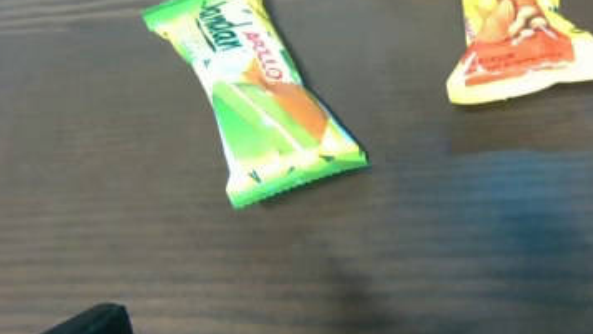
Distance from camera to the spot at pixel 32,44 minus distance to the spot at pixel 216,225: what is it? 91 mm
I need to know which is nearer the camera, the spot at pixel 143,82 or the spot at pixel 210,263. The spot at pixel 210,263
How far into the scene is the spot at pixel 499,245, counting from the camera? 197 mm
how far away is the spot at pixel 522,318 from the spot at pixel 210,263 121 mm
From the camera, how far is the spot at pixel 522,318? 182 mm
i need the depth for the spot at pixel 374,261 207 mm
